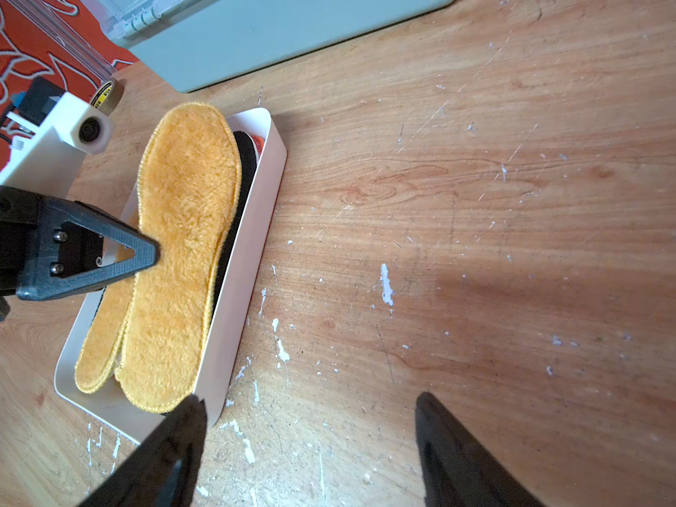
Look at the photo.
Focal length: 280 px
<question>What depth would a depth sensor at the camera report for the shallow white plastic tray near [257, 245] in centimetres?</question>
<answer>24.4 centimetres</answer>
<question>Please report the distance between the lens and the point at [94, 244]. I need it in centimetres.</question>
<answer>19.6 centimetres</answer>
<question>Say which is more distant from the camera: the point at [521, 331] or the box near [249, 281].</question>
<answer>the box near [249, 281]</answer>
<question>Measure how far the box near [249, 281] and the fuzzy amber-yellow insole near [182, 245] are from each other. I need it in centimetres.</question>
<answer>5.9 centimetres</answer>
